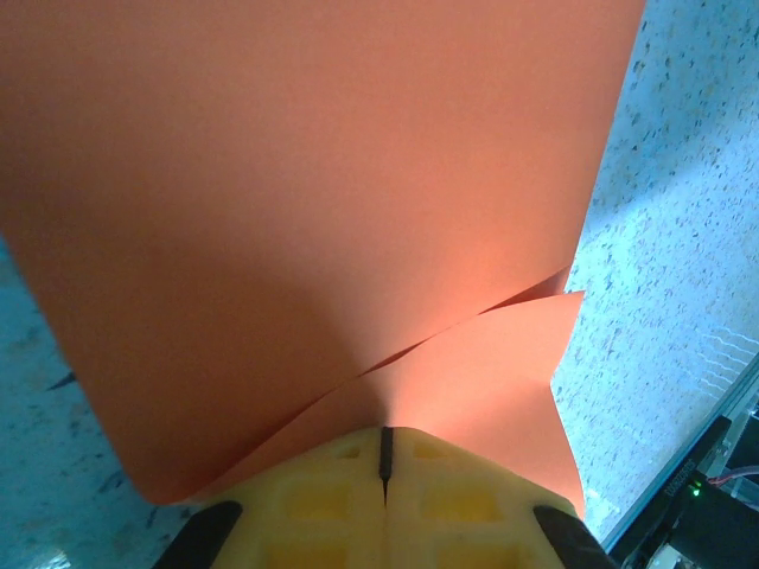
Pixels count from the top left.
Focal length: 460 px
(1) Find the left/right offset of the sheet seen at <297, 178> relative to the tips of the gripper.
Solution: 1.2 centimetres left, roughly.
